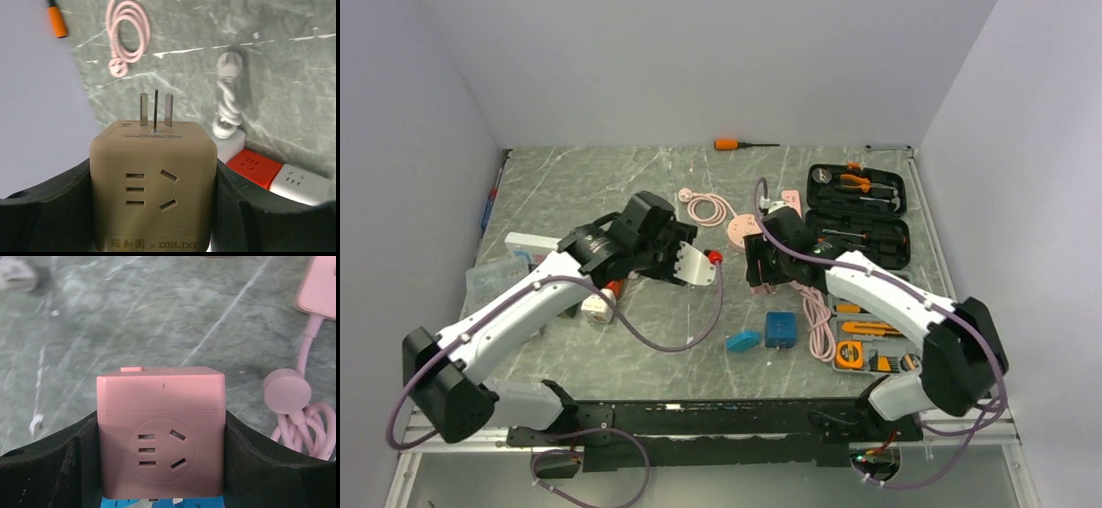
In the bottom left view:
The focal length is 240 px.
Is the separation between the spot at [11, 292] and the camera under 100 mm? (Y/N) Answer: N.
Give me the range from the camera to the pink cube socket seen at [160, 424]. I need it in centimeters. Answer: 10.7 cm.
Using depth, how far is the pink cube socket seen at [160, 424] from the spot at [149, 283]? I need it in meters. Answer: 0.167 m.
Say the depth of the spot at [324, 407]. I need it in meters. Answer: 0.196 m.
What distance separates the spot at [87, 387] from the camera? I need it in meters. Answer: 0.267 m.
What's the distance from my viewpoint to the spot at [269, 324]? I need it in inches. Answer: 8.6 in.
